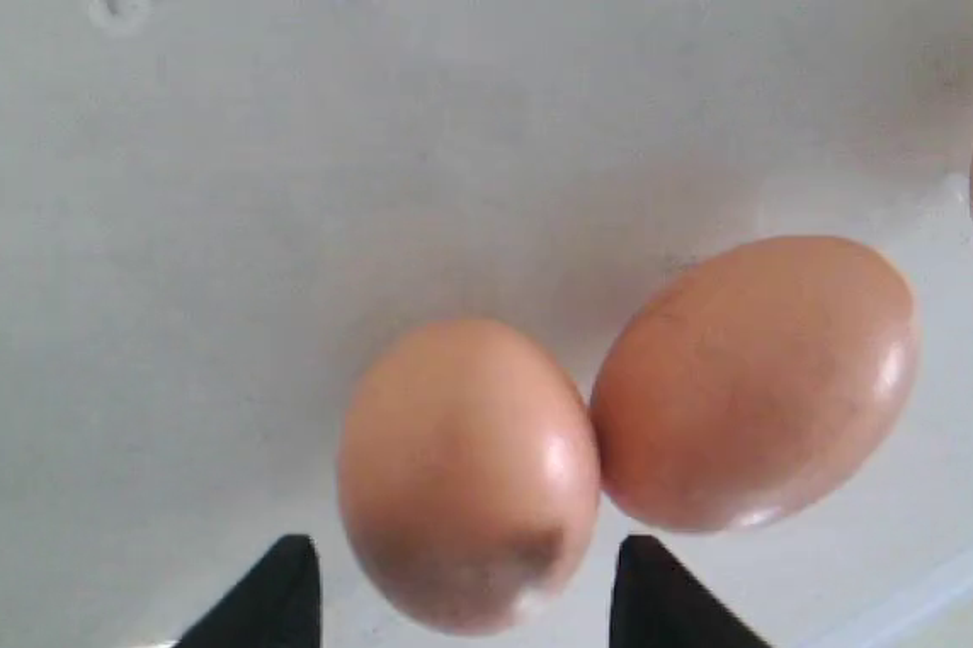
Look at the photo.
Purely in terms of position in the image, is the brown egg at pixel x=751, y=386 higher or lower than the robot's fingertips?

The brown egg at pixel x=751, y=386 is higher in the image.

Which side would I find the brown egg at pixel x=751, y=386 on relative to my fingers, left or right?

Right for the brown egg at pixel x=751, y=386.

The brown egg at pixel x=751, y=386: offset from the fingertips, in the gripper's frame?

The gripper should go 0.041 m to the right, 0.026 m up and 0.015 m forward.

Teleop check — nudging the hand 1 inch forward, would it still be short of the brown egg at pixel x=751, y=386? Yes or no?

No

